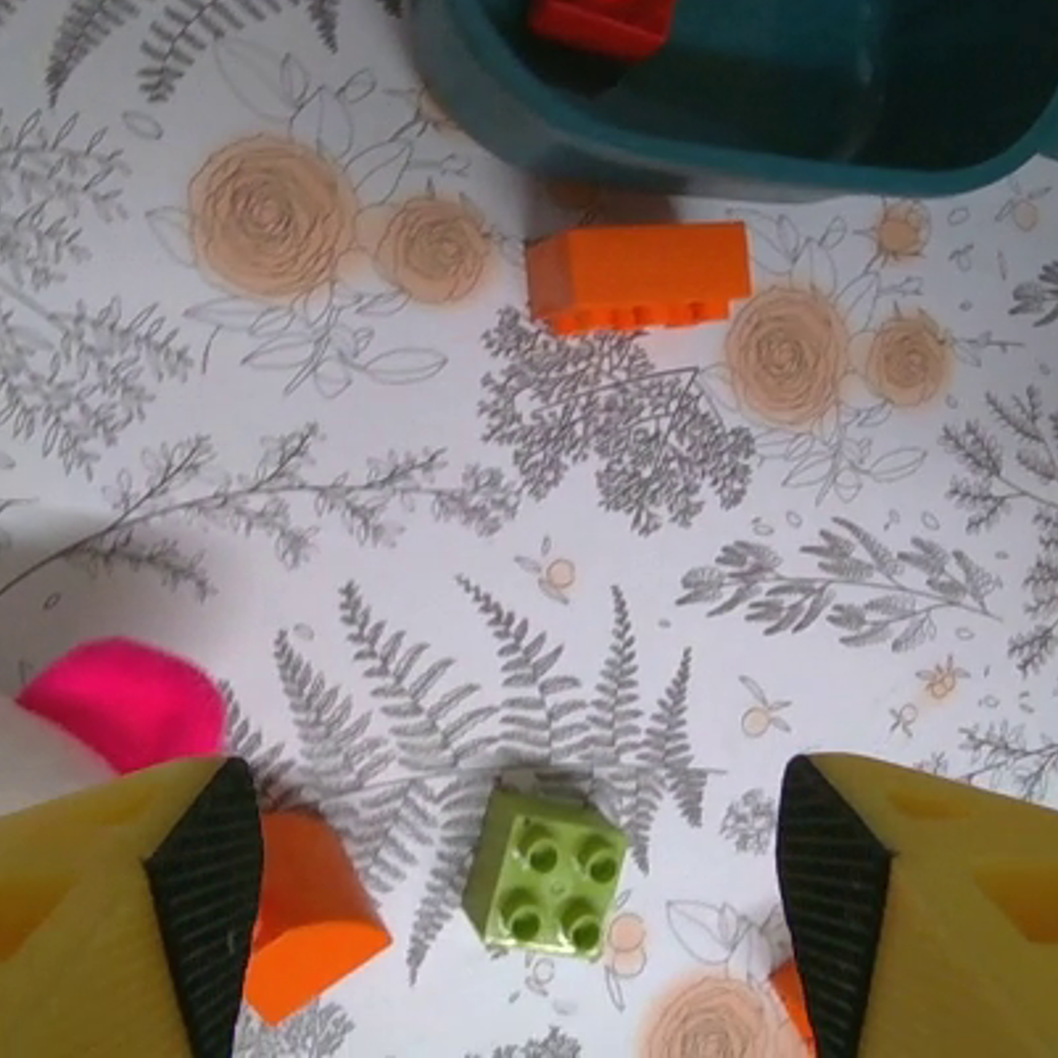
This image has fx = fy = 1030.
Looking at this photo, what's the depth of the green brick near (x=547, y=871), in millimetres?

245 millimetres

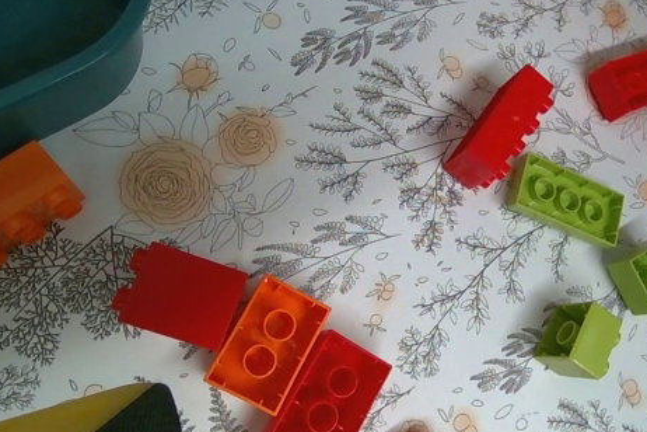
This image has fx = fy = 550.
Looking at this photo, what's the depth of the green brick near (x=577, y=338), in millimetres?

255 millimetres

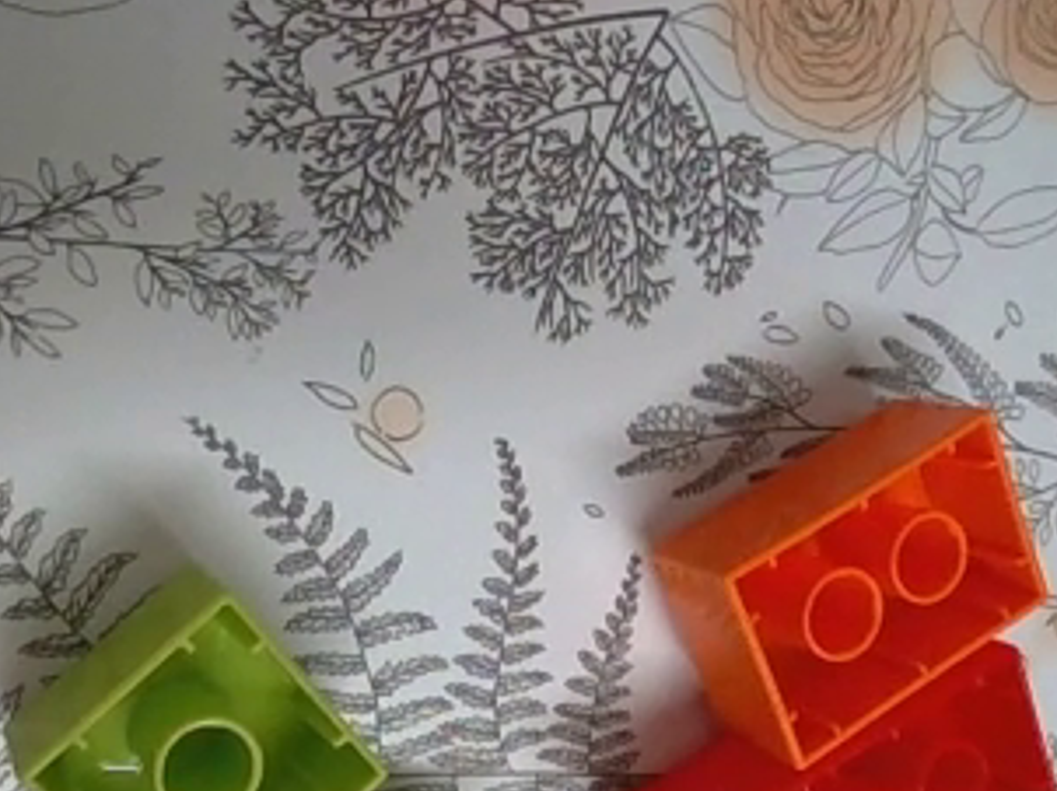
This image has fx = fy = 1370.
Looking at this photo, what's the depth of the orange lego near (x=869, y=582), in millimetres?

187 millimetres

